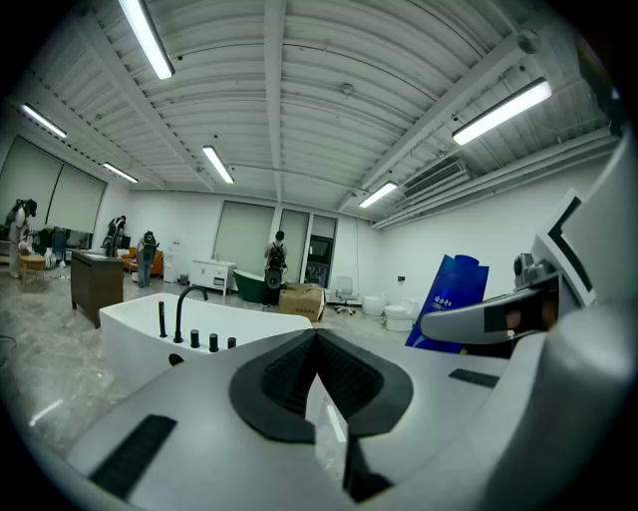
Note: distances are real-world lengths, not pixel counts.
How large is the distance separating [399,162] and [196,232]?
5.053m

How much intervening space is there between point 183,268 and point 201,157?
2978 mm

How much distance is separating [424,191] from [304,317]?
3079 mm

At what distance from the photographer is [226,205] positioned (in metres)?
3.900

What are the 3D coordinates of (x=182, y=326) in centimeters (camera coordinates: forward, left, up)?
(70.6, 81.3, -42.8)

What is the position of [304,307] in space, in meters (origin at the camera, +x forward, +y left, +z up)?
(2.641, 0.171, -0.908)

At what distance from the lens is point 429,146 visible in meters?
1.489

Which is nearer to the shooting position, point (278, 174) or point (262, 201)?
point (278, 174)

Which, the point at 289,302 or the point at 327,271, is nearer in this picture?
the point at 289,302

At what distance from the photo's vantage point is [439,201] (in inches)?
93.41

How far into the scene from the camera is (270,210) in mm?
4159

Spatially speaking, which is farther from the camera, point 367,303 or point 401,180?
point 367,303

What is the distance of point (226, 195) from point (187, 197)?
1.289 metres

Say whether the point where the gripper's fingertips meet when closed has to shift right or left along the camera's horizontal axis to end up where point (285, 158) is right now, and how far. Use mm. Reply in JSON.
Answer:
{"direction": "left", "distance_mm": 526}

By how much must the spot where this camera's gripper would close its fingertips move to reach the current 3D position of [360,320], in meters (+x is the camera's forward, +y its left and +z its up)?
(3.032, -1.034, -1.361)

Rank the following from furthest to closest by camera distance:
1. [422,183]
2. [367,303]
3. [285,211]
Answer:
[285,211], [367,303], [422,183]

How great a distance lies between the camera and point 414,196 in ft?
8.643

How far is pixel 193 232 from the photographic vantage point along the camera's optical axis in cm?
358.7

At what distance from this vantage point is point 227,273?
3.359 metres

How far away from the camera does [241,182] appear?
343.0 cm

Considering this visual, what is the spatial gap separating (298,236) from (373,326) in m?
3.054

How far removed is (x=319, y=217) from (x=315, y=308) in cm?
283.4

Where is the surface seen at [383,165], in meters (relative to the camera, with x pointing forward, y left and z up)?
(2.023, -1.095, 1.467)

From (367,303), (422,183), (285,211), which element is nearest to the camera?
(422,183)

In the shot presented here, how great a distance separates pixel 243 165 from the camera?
2.395 metres

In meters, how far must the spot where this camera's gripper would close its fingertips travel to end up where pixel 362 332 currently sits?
2.892

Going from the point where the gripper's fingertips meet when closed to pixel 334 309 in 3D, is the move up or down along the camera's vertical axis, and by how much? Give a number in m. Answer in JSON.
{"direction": "down", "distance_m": 1.294}
